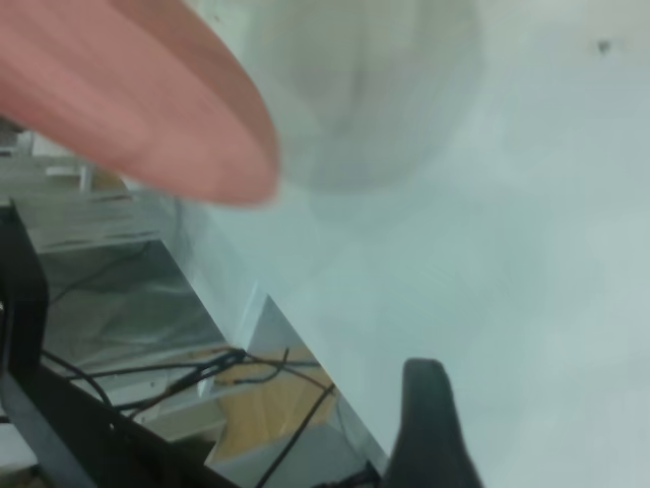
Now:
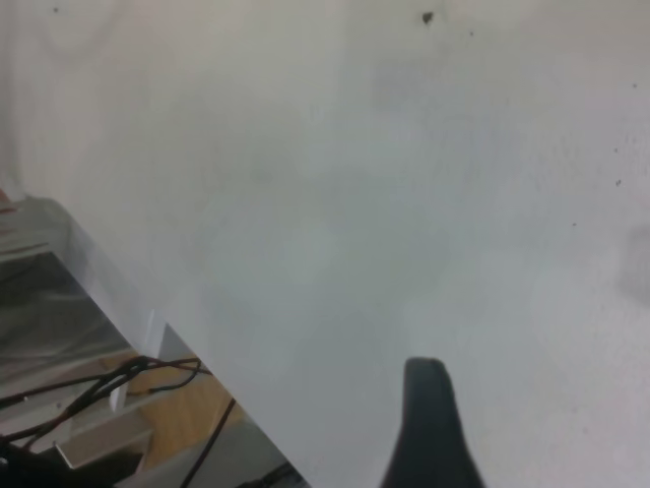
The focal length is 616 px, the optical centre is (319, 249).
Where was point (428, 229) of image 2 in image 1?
[577, 255]
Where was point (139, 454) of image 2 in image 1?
[212, 442]
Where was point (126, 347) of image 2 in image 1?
[219, 340]
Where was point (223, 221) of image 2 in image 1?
[356, 227]
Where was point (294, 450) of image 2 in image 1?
hidden
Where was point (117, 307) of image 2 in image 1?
[214, 298]
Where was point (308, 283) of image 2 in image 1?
[437, 295]
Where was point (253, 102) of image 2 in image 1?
[402, 115]
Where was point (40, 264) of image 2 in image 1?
[148, 250]
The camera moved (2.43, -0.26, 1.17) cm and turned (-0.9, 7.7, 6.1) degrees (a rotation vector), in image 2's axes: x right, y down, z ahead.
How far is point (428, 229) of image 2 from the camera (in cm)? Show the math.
Match in image 1: (577, 255)
Lens distortion: small
Corrected for the turn = (577, 255) rotated by (0.9, -7.7, -6.1) degrees = (483, 223)
Disparity in x = 483 - 428 = 55 px
Pixels from centre = 483 - 319 = 164 px
Depth = (focal length * move right - pixels from centre * move ahead) / disparity = (616 * 2.43 - 164 * 1.17) / 55 = (1496.88 - 191.88) / 55 = 1305 / 55 = 23.7 cm
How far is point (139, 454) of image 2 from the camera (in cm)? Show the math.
Match in image 1: (212, 442)
Lens distortion: small
Corrected for the turn = (212, 442) rotated by (0.9, -7.7, -6.1) degrees = (147, 452)
Disparity in x = 147 - 139 = 8 px, too small to triangulate
Depth ≈ 258.1 cm
